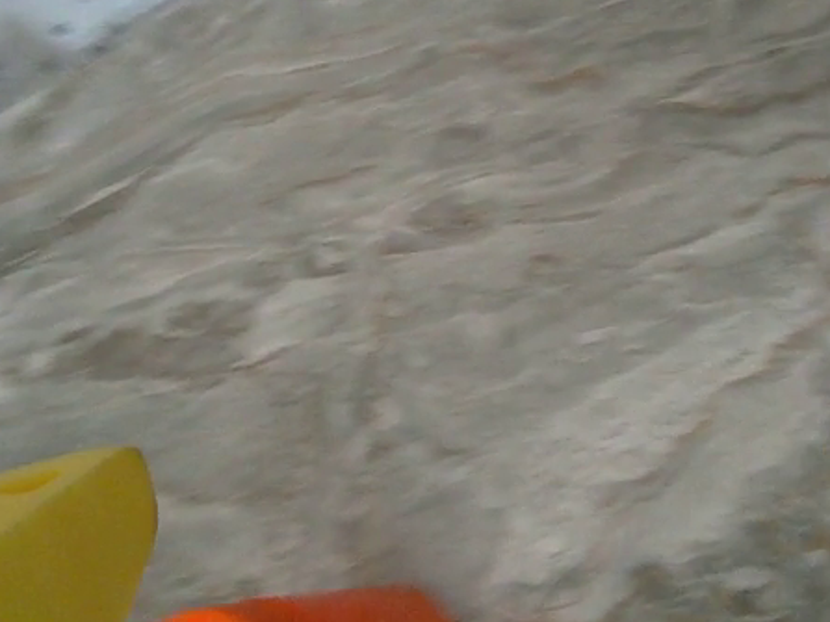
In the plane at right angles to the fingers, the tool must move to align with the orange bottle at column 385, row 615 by 4 cm left and 15 cm down.
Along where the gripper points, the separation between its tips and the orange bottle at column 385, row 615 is 8 cm.
